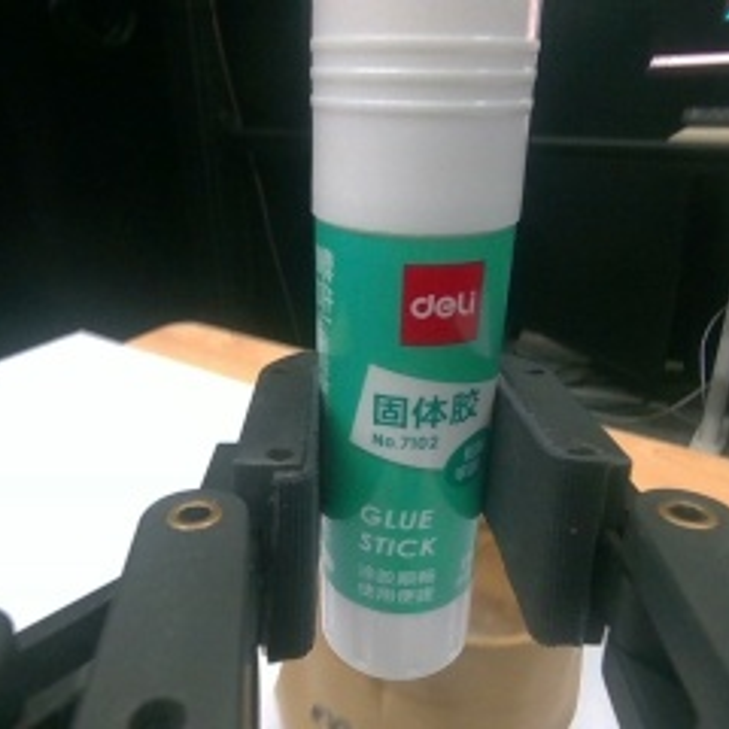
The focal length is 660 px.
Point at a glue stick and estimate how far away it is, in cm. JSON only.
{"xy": [423, 62], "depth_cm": 6.7}
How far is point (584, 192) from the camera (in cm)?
170.0
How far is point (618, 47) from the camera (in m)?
1.61
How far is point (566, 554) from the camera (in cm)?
7.5
